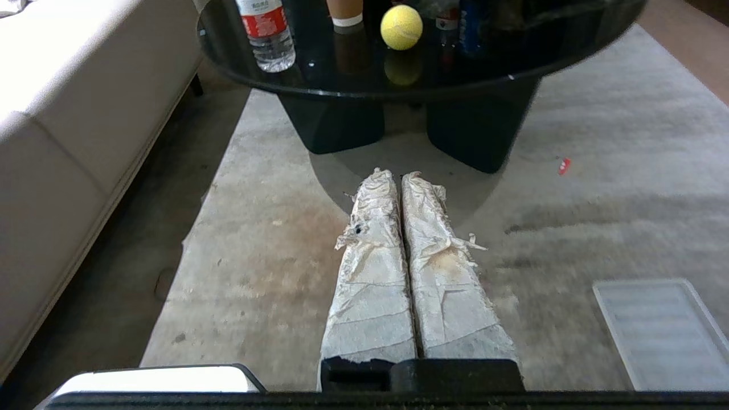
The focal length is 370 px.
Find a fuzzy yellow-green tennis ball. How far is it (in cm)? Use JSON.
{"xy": [401, 26], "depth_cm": 56.1}
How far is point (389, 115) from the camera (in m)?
1.208
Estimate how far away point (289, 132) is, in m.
1.221
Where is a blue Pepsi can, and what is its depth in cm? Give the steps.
Pixel: (471, 40)
Edges: (459, 27), (488, 29)
Size in pixels = sqrt((488 - 459)^2 + (29 - 27)^2) = 29 px
Physical size ≈ 4.9 cm
Depth = focal length * physical size / size in pixels = 370 * 4.9 / 29 = 62.5 cm
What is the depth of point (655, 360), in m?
0.641
